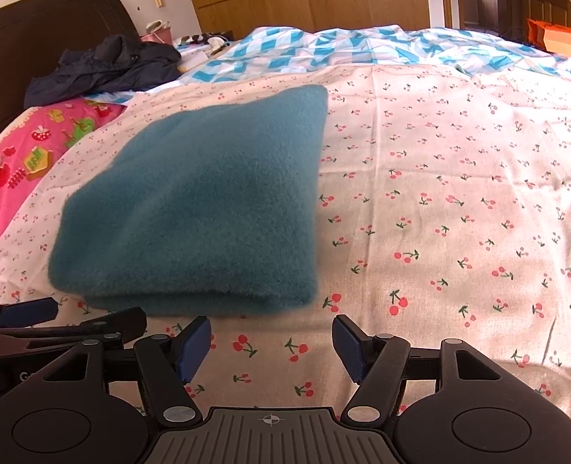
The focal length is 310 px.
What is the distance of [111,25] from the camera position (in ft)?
3.242

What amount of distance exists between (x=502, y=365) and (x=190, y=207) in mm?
233

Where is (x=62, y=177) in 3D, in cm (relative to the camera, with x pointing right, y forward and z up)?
(-39.4, 45.1, 10.1)

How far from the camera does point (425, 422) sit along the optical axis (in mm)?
51

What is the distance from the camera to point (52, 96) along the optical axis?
0.566 metres

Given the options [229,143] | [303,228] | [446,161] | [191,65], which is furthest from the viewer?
[191,65]

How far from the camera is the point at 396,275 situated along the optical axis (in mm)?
202

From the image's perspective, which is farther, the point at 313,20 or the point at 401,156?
the point at 313,20

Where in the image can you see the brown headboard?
(19,40)

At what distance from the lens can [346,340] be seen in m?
0.106

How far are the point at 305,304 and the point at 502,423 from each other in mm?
146

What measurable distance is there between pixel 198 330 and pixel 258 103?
0.282 metres

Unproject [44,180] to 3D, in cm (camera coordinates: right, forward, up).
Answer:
(-44.6, 45.4, 10.2)

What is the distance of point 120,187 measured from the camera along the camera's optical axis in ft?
0.776

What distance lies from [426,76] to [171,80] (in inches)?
26.25

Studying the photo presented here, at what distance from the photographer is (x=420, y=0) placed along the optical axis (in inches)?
60.36

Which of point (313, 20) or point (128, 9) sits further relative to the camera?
point (313, 20)

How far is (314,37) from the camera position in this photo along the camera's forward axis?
83.6cm
